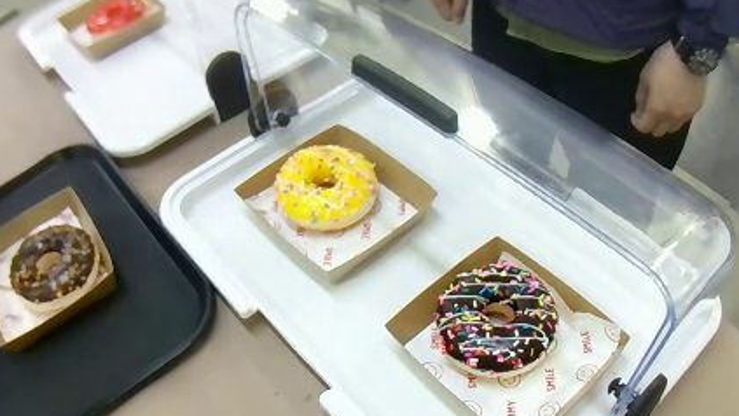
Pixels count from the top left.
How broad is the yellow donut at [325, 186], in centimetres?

9.1 cm

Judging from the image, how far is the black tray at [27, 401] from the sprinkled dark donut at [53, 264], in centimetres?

13.2 cm

